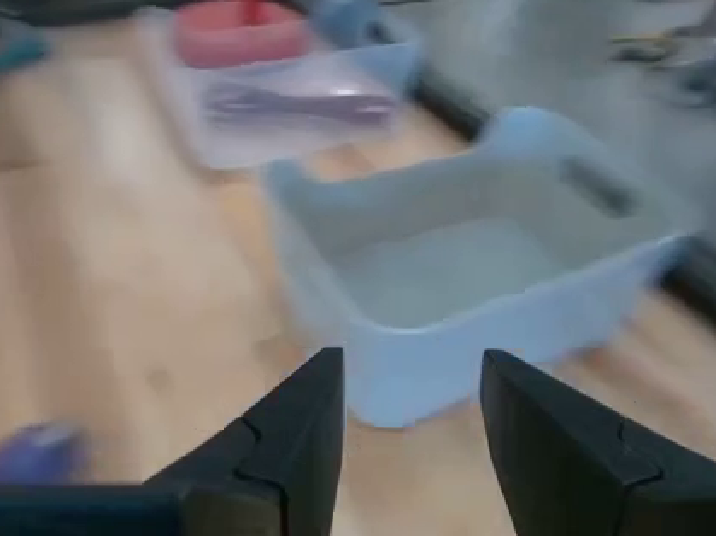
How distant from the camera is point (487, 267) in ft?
1.174

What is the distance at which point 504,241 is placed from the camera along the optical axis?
0.379m

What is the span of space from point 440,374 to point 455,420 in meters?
0.041

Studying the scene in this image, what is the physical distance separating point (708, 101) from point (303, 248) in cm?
332.9

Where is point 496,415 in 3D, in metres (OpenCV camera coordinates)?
(0.024, 0.026, 0.095)

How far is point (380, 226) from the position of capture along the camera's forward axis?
35.7 centimetres

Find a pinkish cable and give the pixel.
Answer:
(301, 106)

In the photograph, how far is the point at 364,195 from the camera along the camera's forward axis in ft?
1.099

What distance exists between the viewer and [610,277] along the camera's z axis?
25.8 cm

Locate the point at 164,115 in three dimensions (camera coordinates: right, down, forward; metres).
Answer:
(-0.168, -0.133, 0.483)

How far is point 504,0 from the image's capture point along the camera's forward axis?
3.914 m

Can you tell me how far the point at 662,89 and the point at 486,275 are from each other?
124.73 inches

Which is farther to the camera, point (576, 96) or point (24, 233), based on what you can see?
point (576, 96)

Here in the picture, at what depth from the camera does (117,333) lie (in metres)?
0.299

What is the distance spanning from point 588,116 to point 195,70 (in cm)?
253.3

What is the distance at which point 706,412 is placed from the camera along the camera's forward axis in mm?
281

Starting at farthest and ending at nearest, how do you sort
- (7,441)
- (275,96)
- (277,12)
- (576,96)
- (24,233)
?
(576,96)
(277,12)
(275,96)
(24,233)
(7,441)

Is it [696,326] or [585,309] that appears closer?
[585,309]
